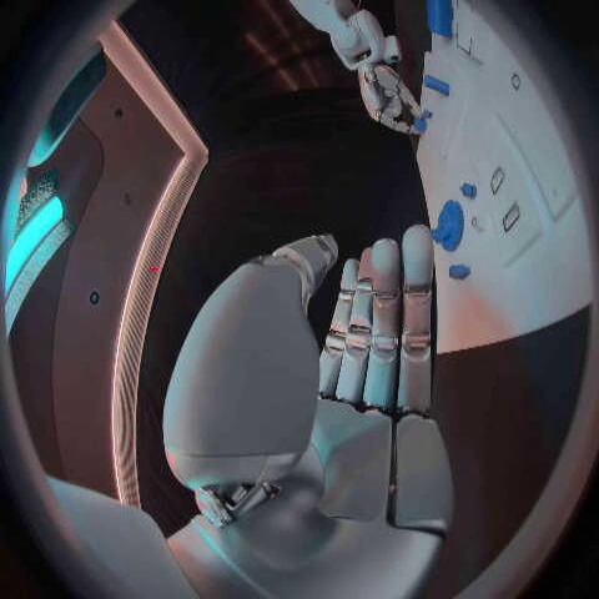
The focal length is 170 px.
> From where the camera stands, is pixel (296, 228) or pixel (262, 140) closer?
Pixel (296, 228).
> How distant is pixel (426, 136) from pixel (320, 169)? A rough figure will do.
68 centimeters.
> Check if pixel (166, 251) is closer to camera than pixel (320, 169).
No.
